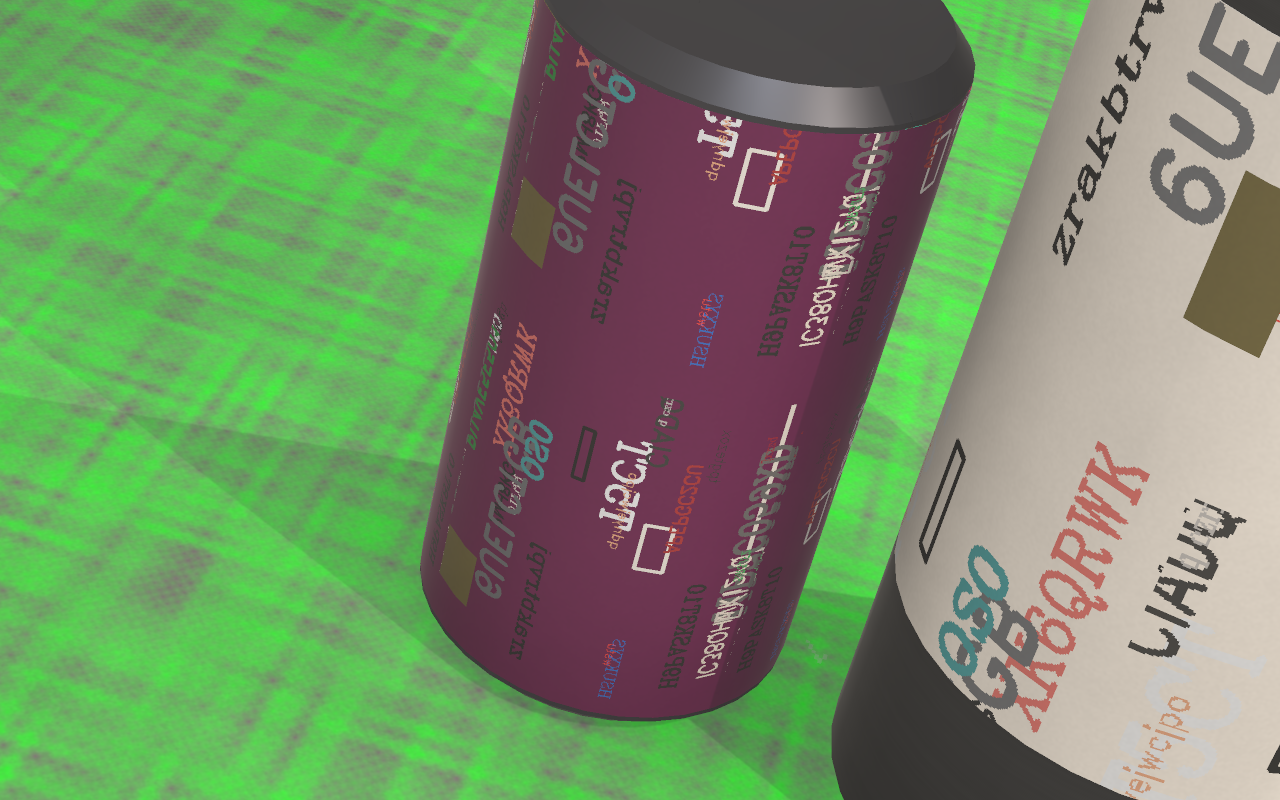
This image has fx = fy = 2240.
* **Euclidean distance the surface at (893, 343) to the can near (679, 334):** 17.2 cm
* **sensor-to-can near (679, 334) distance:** 32.6 cm
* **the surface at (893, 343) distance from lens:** 49.1 cm
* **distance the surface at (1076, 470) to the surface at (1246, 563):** 2.6 cm
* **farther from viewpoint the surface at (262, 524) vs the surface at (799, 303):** the surface at (262, 524)
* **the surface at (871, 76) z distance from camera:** 31.3 cm
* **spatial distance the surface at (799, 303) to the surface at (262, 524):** 12.1 cm
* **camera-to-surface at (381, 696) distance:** 36.9 cm
